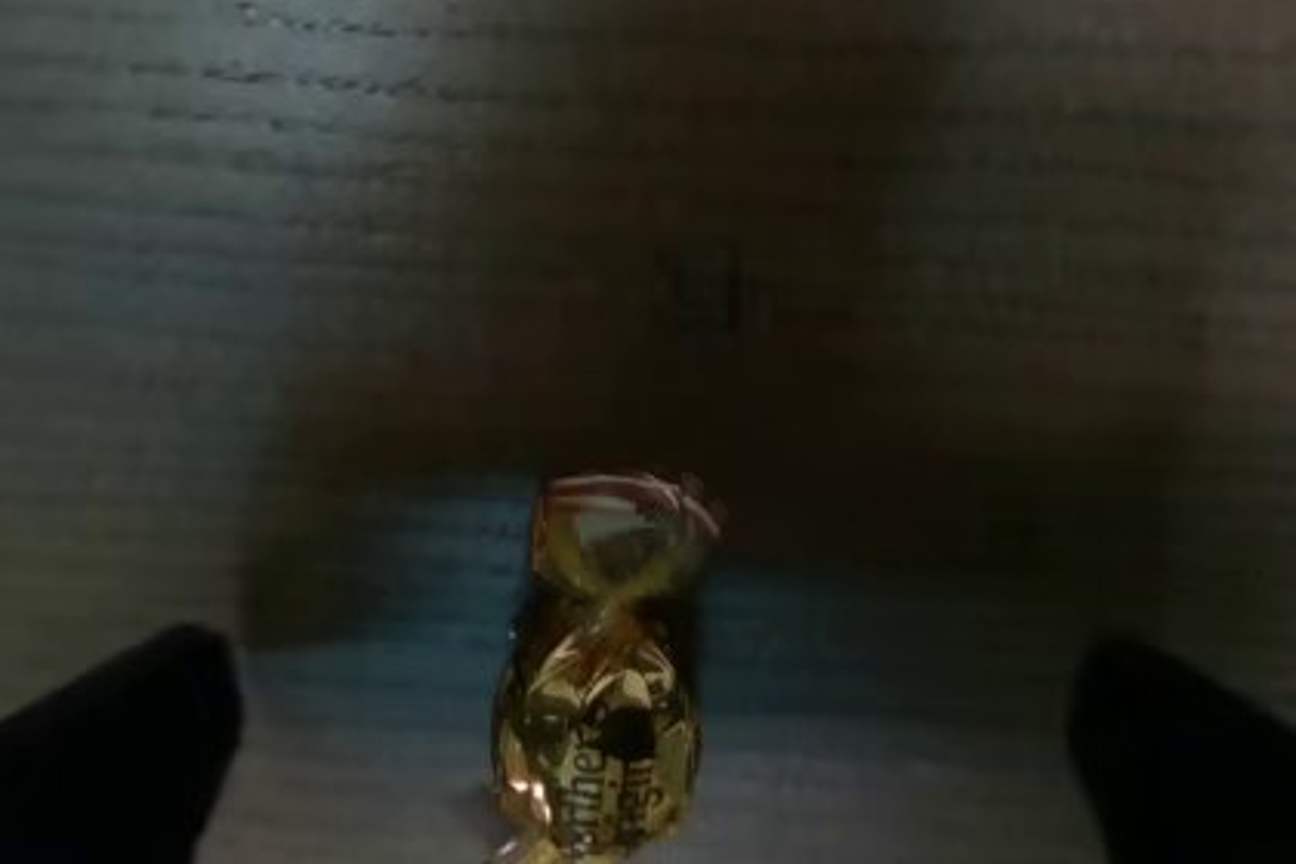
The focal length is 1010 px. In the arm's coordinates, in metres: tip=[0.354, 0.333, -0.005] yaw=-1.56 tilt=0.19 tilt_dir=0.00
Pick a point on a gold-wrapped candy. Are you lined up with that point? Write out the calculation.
Gold-wrapped candy: pixel (609, 671)
Going straight down, the gripper lands at: (676, 620)
Error right in the picture ≈ -0.006 m
Error up in the picture ≈ 0.000 m
Picture right, in the arm's axes = (cos(yaw), sin(yaw)) = (cos(-1.56), sin(-1.56)) = (0.011, -1.000)
Picture up, in the arm's axes = (-sin(yaw), cos(yaw)) = (1.000, 0.011)
Move = error right × picture right + error up × picture up = -0.006 × (0.011, -1.000) + 0.000 × (1.000, 0.011) = (0.000, 0.006) m
Goal = tip + move = (0.354, 0.333) + (0.000, 0.006) = (0.354, 0.339) m
Distance to move = √(0.000² + 0.006²) = 0.006 m
Lined up (within 0.02 m)? 0.006 < 0.02, so yes
